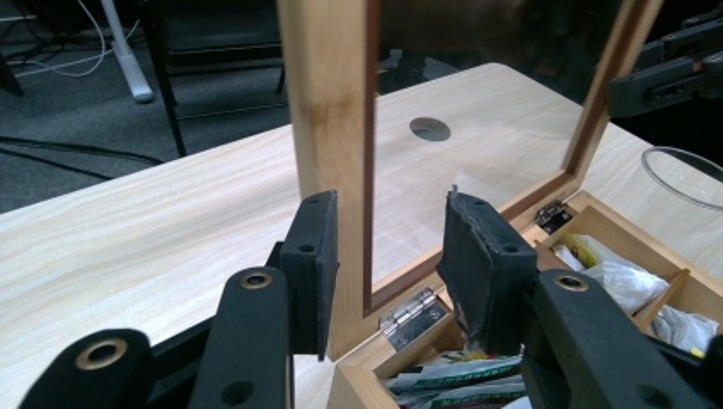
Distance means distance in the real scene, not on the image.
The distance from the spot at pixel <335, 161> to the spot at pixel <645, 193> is 28.5 centimetres.
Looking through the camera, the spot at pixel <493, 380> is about 16.7 centimetres away.
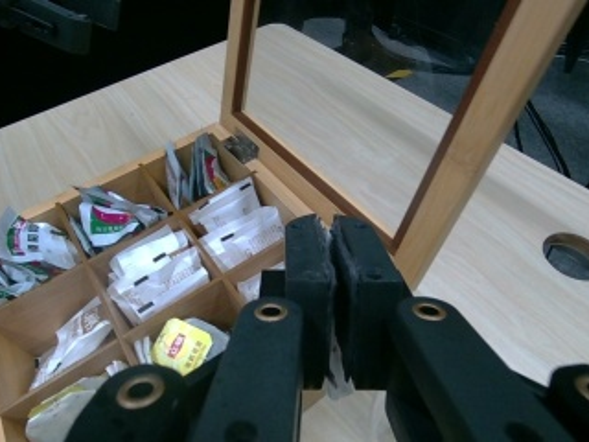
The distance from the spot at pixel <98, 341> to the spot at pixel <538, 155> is 146.5 centimetres.
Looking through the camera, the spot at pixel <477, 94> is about 17.9 centimetres away.
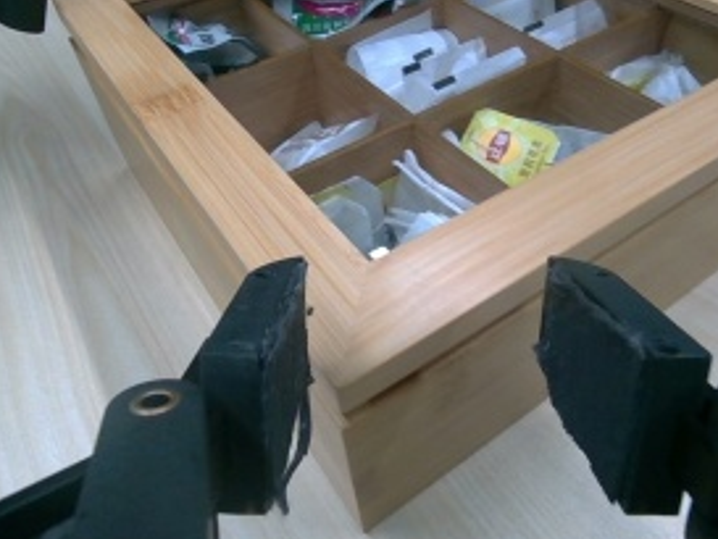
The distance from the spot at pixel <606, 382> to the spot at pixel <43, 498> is 7.0 centimetres.
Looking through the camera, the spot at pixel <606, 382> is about 7.7 centimetres away.
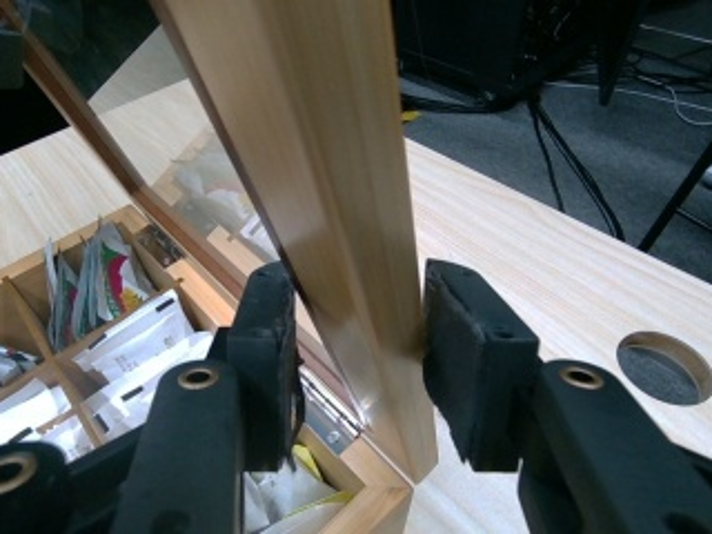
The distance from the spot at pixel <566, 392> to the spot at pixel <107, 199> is 42.8 centimetres.
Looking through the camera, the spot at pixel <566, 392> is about 6.6 centimetres away.
